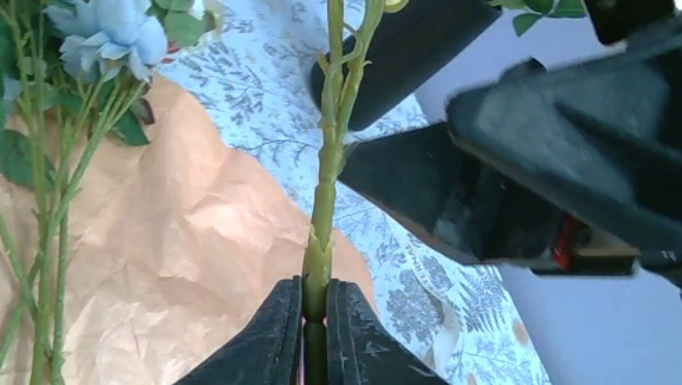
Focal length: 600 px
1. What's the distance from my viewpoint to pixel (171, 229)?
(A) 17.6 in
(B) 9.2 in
(A)
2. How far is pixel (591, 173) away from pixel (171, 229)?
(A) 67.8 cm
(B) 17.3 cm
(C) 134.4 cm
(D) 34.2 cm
(D)
